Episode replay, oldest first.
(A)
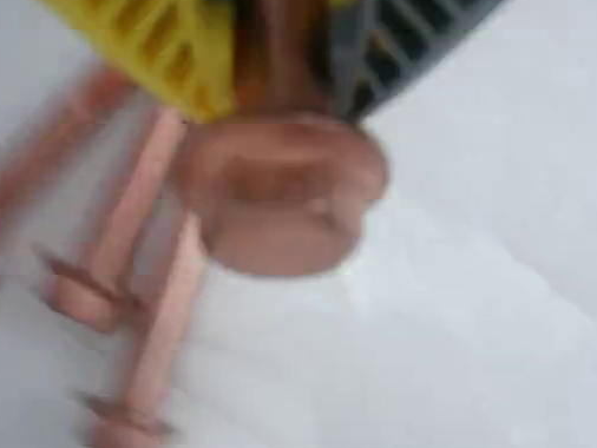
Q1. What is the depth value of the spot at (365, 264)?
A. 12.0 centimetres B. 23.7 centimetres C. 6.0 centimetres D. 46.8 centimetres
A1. B

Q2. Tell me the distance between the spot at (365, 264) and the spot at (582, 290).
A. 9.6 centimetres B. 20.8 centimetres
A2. A

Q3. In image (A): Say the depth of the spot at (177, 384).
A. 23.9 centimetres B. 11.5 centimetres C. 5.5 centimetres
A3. A

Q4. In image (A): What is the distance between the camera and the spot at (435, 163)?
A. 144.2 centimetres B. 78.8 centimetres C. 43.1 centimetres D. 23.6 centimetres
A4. D

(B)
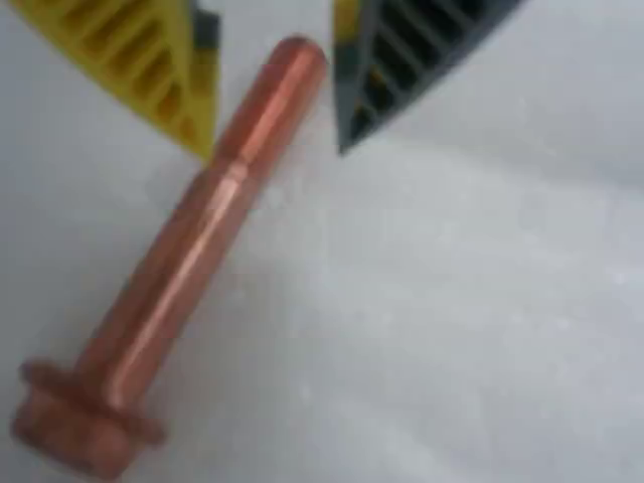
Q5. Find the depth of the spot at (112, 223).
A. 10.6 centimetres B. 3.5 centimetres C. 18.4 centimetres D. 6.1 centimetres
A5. C

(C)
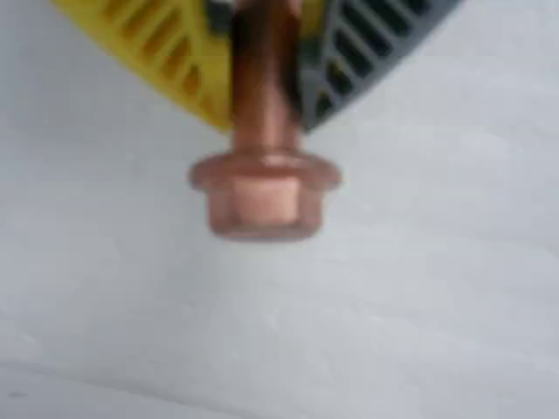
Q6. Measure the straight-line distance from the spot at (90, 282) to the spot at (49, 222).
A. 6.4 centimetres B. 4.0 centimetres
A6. B

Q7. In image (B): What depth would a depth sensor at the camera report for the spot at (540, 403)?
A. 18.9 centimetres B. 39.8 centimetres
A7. A

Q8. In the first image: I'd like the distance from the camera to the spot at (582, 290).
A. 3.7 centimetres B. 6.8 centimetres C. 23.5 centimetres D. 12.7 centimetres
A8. C

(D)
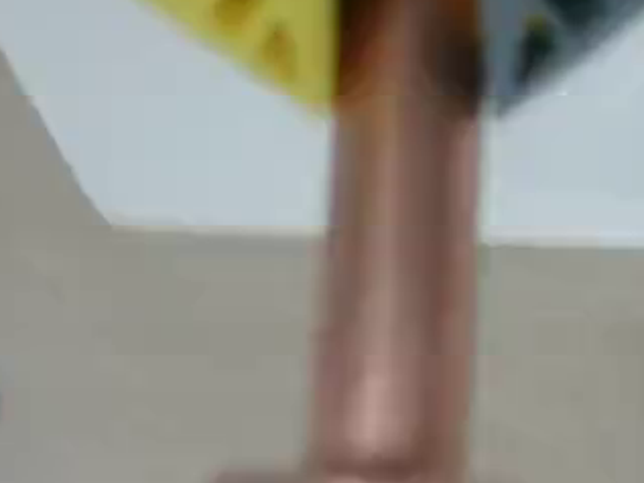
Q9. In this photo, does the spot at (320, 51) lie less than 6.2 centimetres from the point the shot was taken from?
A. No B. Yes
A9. A

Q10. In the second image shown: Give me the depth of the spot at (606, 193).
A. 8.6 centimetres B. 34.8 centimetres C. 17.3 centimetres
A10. C

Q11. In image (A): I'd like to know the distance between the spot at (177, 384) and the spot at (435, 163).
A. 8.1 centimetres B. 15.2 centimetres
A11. B

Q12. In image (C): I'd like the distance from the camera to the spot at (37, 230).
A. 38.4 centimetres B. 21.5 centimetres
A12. B

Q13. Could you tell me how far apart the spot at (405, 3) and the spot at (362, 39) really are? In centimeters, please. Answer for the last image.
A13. 0.6 centimetres

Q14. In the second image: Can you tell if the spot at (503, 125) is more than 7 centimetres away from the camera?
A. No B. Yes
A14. B

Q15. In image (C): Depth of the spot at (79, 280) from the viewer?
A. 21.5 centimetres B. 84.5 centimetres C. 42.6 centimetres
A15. A

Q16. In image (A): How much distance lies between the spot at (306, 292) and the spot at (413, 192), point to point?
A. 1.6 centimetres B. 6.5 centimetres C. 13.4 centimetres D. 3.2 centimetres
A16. B

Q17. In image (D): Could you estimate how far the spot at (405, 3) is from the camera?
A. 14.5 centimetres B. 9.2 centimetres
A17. B

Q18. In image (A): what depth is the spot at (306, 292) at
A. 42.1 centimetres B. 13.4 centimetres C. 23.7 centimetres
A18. C

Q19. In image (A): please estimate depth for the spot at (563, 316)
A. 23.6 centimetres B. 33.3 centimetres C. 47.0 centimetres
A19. A

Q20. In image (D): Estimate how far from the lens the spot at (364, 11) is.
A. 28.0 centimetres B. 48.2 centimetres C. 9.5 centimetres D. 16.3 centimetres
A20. C

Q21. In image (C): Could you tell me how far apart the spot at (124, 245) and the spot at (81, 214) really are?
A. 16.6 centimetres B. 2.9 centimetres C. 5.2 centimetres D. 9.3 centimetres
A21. B

